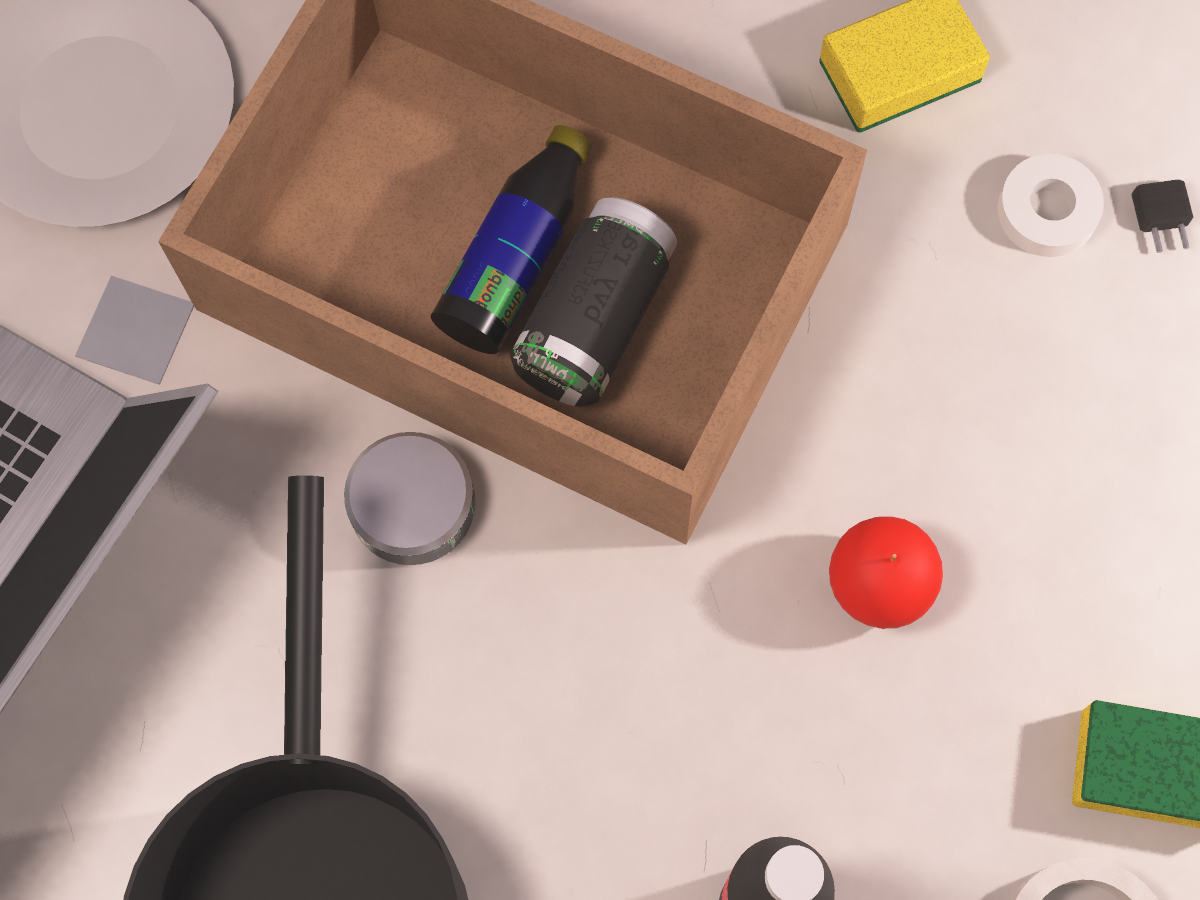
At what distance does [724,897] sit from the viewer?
3.902 ft

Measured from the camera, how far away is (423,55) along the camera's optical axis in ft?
4.75

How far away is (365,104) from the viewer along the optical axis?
1438mm

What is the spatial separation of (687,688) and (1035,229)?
401 millimetres

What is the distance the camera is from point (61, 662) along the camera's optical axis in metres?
1.32

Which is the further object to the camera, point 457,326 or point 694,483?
point 457,326

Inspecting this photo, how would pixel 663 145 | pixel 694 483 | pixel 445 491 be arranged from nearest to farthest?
pixel 694 483 < pixel 445 491 < pixel 663 145

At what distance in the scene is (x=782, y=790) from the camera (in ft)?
4.24

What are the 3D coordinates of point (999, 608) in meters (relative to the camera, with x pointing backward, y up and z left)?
(-1.326, -0.105, -0.265)

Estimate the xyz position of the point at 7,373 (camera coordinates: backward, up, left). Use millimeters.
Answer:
(-1370, 52, 406)

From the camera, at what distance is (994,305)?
1390mm

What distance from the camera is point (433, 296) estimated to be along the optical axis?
1.39 meters

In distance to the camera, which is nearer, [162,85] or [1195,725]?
[1195,725]

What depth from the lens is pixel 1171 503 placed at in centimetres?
134.6

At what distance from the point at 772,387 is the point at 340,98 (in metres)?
0.38

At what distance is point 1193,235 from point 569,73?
0.45m

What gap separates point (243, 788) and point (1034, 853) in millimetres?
502
